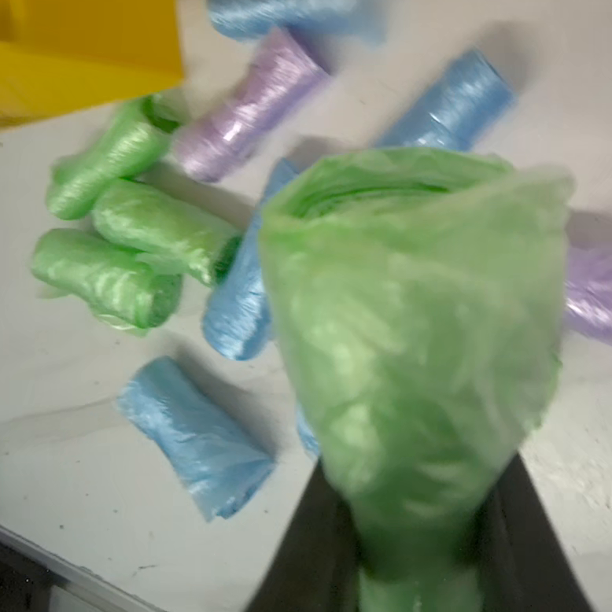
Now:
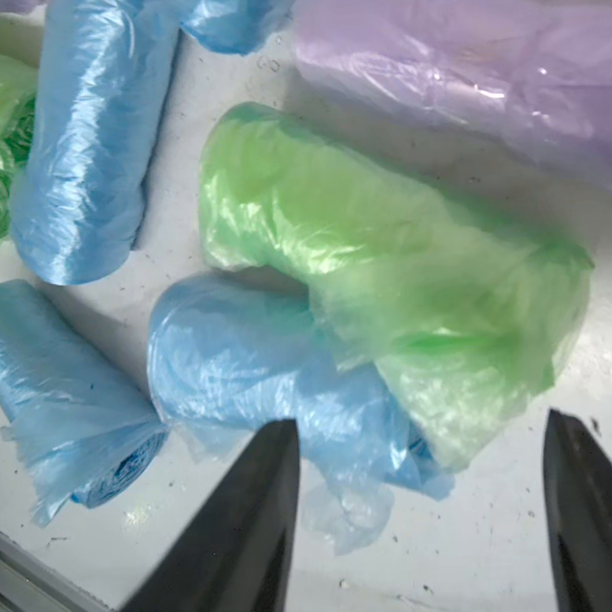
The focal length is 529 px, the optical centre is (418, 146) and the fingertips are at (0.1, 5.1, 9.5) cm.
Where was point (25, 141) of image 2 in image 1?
[224, 267]
